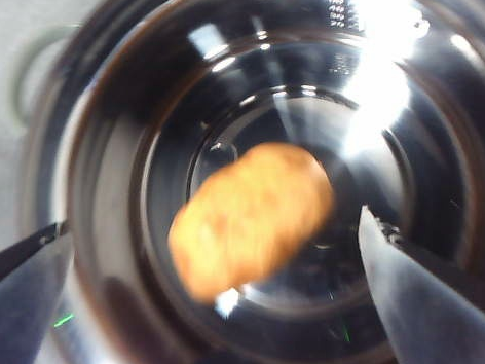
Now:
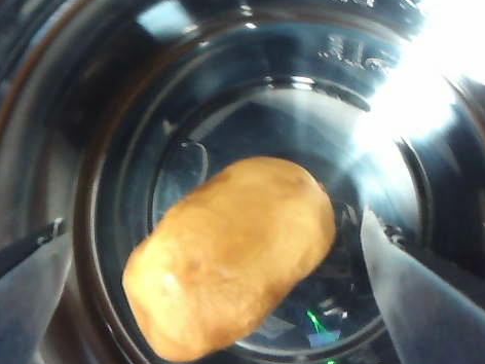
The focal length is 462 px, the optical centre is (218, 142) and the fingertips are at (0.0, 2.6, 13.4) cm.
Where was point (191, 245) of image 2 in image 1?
[221, 204]
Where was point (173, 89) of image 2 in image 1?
[208, 94]
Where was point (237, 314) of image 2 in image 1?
[254, 256]
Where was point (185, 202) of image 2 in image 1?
[213, 175]
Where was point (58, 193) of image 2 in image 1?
[117, 171]
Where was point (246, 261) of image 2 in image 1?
[261, 217]
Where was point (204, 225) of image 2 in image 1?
[231, 190]
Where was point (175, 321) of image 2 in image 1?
[208, 260]
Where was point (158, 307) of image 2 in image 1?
[196, 252]
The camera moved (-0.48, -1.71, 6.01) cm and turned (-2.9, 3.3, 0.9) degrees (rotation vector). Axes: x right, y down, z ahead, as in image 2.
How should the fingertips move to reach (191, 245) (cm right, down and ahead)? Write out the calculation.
Same point in image 1: (221, 204)
Lens distortion: small
Corrected for the turn = (221, 204) rotated by (2.9, -3.3, -0.9) degrees = (195, 181)
Shift in y = 181 - 245 = -64 px
Pixels from centre = 181 - 142 = 39 px
Depth = (focal length * move down - pixels from centre * move ahead) / shift = (462 * (-1.71) - 39 * 6.01) / (-64) = (-790.02 - 234.39) / (-64) = -1024.41 / (-64) = 16.0 cm
Right of the camera = (x - centre x) * depth / focal length = (191 - 218) * 16.0 / 462 = -0.9 cm
Down from the camera = (y - centre y) * depth / focal length = (245 - 142) * 16.0 / 462 = 3.6 cm
Offset = (right, down, depth) - fingertips = (-0.9, 3.6, 16.0) - (0.0, 2.6, 13.4) = (-0.9, 1.0, 2.6) cm
Between the fingers? no
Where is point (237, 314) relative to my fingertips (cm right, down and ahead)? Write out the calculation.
Same point in image 1: (254, 256)
Lens distortion: small
Corrected for the turn = (254, 256) rotated by (2.9, -3.3, -0.9) degrees = (229, 231)
Shift in y = 231 - 314 = -83 px
Pixels from centre = 231 - 142 = 89 px
Depth = (focal length * move down - pixels from centre * move ahead) / shift = (462 * (-1.71) - 89 * 6.01) / (-83) = (-790.02 - 534.89) / (-83) = -1324.91 / (-83) = 16.0 cm
Right of the camera = (x - centre x) * depth / focal length = (237 - 218) * 16.0 / 462 = 0.7 cm
Down from the camera = (y - centre y) * depth / focal length = (314 - 142) * 16.0 / 462 = 6.0 cm
Offset = (right, down, depth) - fingertips = (0.7, 6.0, 16.0) - (0.0, 2.6, 13.4) = (0.7, 3.4, 2.6) cm
Between the fingers? no
